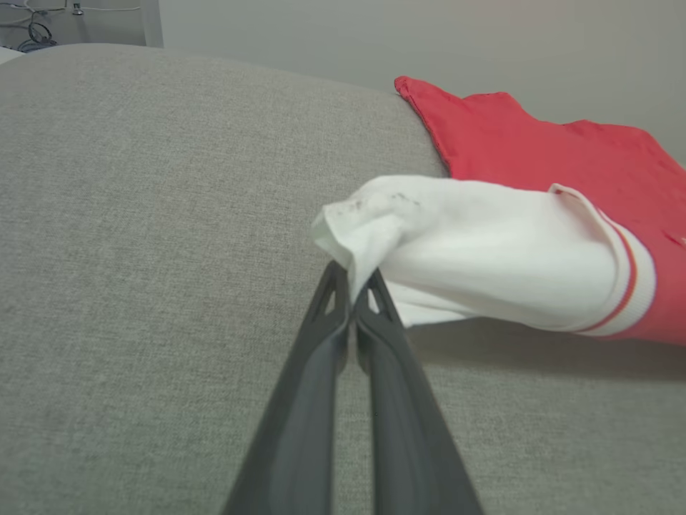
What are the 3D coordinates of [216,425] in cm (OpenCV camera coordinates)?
(-4.7, 6.2, 13.0)

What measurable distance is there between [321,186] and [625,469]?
0.678 feet

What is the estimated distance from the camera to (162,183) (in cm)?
19.5

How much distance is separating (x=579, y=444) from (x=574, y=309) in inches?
2.98

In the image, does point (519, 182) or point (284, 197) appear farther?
point (519, 182)

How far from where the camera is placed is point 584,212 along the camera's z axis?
5.30 inches

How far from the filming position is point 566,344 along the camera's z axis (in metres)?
0.182

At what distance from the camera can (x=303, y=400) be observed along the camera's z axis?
0.061 metres

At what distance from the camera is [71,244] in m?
0.161

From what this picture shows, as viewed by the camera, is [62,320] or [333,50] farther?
[333,50]

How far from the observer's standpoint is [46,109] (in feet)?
0.737

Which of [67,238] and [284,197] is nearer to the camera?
[67,238]

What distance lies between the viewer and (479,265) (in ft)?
0.357

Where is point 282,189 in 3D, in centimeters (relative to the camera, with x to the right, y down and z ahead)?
(-3.7, -4.1, 21.0)

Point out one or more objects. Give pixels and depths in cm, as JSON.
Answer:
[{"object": "garment", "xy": [595, 179], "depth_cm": 30.2}]

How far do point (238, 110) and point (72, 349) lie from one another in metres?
0.196

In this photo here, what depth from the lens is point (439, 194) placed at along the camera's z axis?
0.105 m

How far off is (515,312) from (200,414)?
0.394ft
